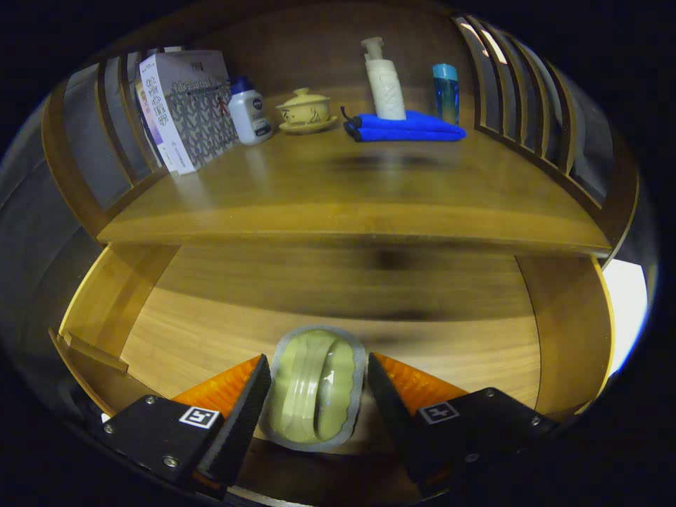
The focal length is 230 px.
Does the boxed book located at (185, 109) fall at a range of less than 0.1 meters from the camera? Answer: no
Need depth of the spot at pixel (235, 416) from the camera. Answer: Looks like 0.063 meters.
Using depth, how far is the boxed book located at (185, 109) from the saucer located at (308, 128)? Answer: Estimated: 0.173 meters.
